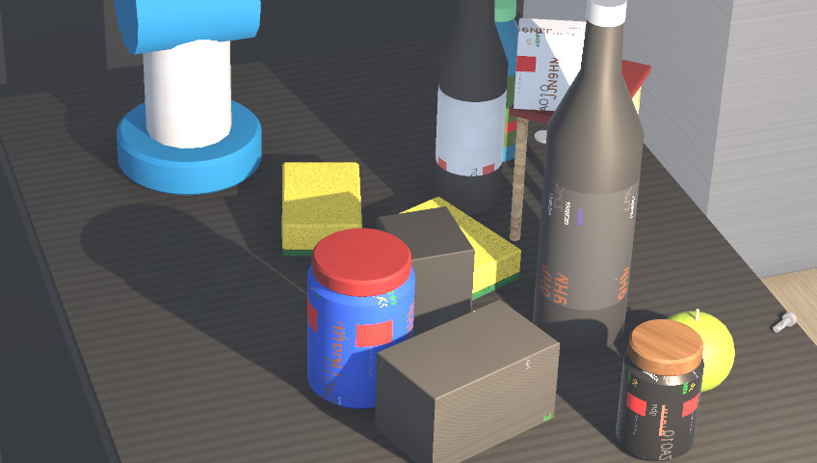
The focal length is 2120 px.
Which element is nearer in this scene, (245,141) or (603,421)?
(603,421)

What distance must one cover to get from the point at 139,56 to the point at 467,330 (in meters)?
0.673

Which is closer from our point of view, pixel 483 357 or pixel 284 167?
pixel 483 357

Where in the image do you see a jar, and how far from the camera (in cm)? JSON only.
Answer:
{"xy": [660, 390], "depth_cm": 156.9}

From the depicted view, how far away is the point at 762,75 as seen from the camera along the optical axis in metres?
2.891

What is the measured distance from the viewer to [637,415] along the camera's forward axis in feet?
5.217

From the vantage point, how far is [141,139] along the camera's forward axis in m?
1.922

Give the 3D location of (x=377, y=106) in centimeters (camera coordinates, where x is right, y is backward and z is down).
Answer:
(-3.0, -205.5, -12.1)

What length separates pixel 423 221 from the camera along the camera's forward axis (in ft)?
5.593

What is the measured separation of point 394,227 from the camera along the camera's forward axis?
1.696 meters

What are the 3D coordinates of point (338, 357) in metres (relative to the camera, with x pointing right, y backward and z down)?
(-0.054, -1.625, 0.096)

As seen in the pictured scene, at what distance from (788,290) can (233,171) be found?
1366mm

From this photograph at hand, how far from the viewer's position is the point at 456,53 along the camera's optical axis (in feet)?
5.981

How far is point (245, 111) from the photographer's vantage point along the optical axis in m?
1.970

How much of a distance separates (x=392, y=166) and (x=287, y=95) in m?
0.164

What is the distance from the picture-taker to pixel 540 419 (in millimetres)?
1644

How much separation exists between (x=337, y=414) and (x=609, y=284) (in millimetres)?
243

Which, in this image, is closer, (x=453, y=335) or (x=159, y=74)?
(x=453, y=335)

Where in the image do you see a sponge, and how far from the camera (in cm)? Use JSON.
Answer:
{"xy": [318, 203], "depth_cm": 184.5}
